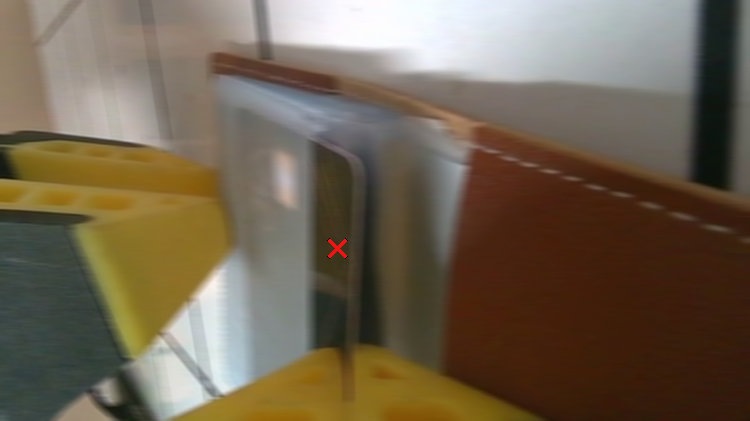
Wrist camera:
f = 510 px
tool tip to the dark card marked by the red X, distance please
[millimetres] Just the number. 24
